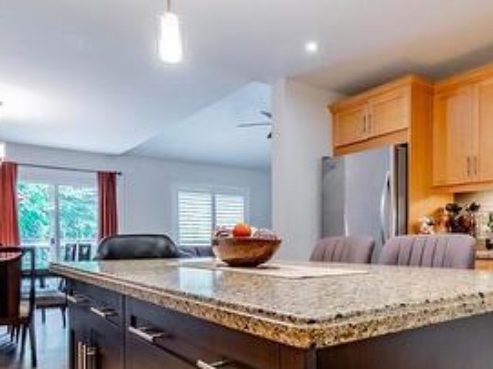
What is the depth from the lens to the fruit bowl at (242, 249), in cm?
143.9
